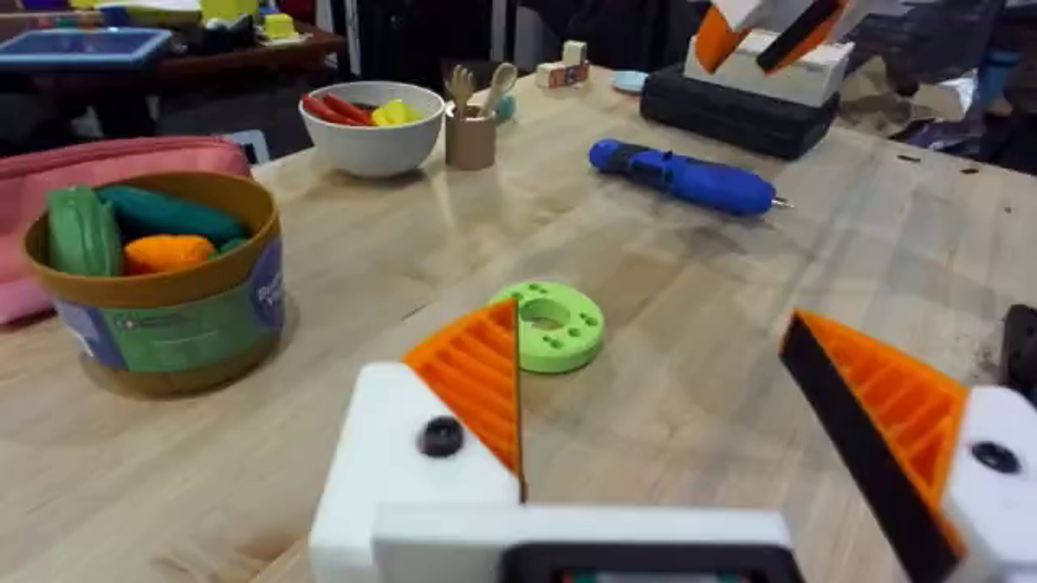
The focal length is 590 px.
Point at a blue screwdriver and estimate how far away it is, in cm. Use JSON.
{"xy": [721, 187], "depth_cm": 60.6}
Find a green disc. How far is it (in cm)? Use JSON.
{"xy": [559, 314], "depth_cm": 45.0}
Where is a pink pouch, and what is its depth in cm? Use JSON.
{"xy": [99, 162], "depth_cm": 45.3}
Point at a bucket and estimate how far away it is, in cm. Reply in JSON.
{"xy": [174, 329], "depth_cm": 34.0}
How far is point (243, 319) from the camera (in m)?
0.367
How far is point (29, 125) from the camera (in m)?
1.397
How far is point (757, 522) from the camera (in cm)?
10.6
